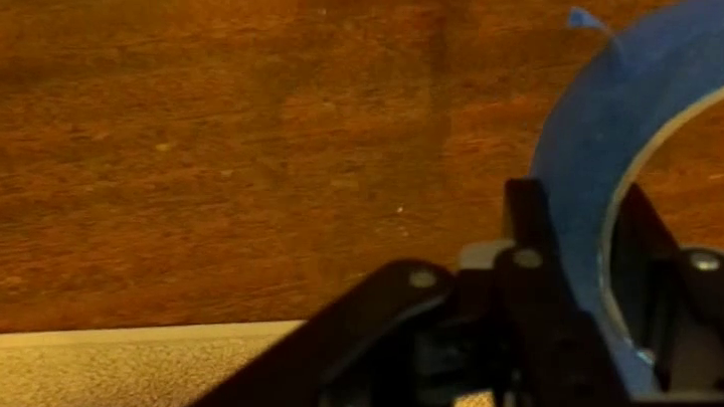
how far away is the wooden board at (39, 371) from the camera in this shot
(in cm) No need to be exact. Spell it out.
Answer: Thirty-three centimetres
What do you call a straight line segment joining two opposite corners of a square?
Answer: It is called a diagonal.
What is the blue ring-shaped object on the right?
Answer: A roll of tape
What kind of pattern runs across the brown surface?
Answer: It has streaky wood grain running roughly from side to side.
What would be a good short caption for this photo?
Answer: Gripper at a roll of blue tape
The wooden board at (39, 371) from the point at (424, 5), distance? (in cm) No need to be exact. Spell it out.
Answer: Twenty-two centimetres
